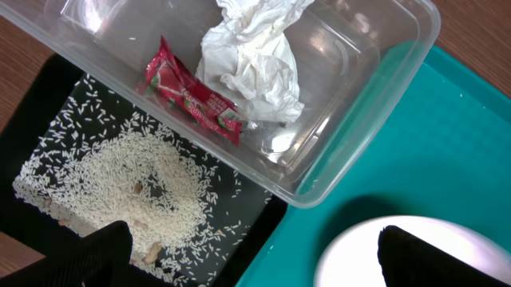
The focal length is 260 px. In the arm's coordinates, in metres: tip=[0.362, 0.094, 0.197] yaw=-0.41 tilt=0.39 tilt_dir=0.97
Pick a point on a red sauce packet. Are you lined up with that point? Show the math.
Red sauce packet: pixel (169, 76)
Going straight down, the gripper lands at: (244, 178)
Gap right in the image ≈ -0.071 m
Gap up in the image ≈ 0.087 m
Image right, in the arm's axes = (cos(yaw), sin(yaw)) = (cos(-0.41), sin(-0.41)) = (0.917, -0.399)
Image up, in the arm's axes = (-sin(yaw), cos(yaw)) = (0.399, 0.917)
Move = gap right * image right + gap up * image up = -0.071 * (0.917, -0.399) + 0.087 * (0.399, 0.917) = (-0.030, 0.108) m
Target = tip + move = (0.362, 0.094) + (-0.030, 0.108) = (0.332, 0.202) m
Length of the move = sqrt((-0.030)^2 + 0.108^2) = 0.112 m
Lined up (within 0.02 m)? 0.112 >= 0.02, so no
